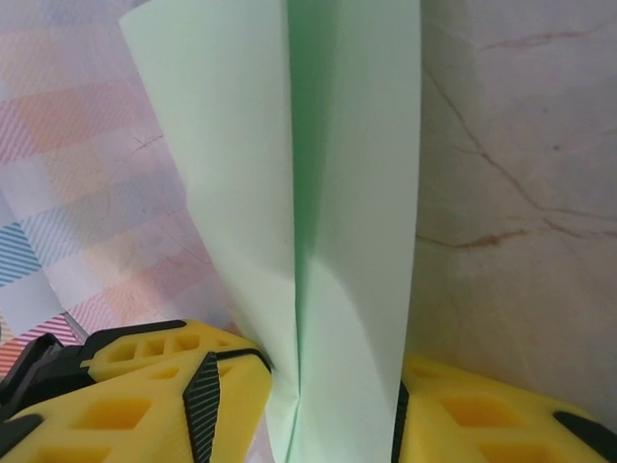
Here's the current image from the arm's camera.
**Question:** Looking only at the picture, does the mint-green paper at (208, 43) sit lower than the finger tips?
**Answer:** No.

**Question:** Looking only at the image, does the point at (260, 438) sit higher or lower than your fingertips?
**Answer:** Lower.

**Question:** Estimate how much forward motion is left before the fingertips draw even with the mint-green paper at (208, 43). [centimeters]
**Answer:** About 4.0 cm.

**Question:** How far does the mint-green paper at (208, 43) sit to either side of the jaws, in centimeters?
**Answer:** Left: 2.1 cm.

